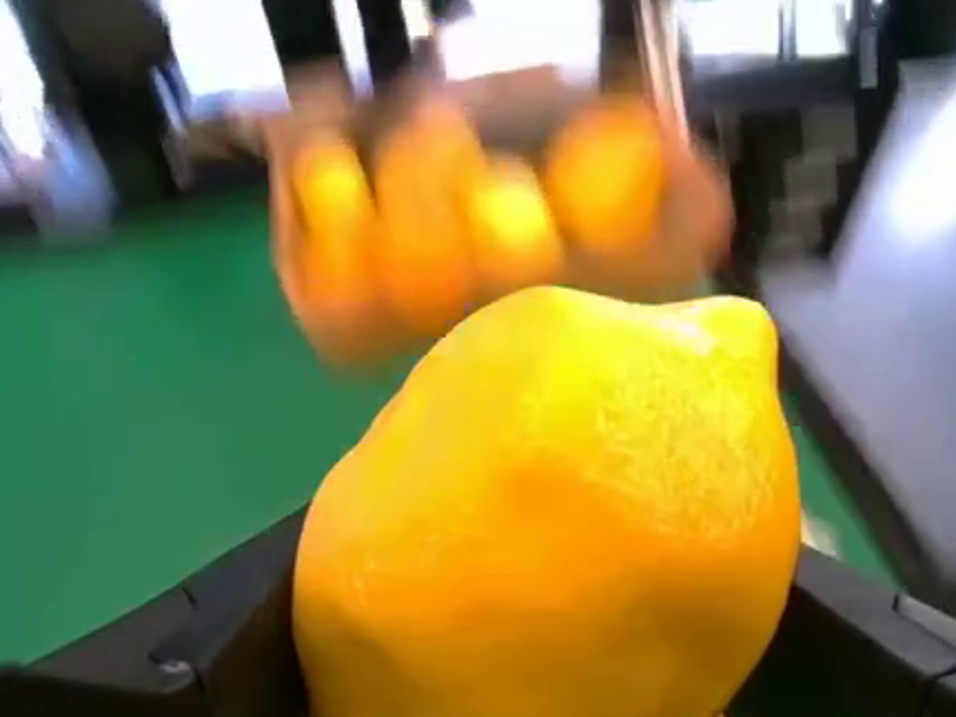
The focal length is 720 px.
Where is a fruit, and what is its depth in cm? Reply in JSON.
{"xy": [551, 529], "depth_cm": 6.4}
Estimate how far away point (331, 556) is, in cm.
7.3
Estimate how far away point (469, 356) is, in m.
0.073
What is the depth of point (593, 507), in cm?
6.3
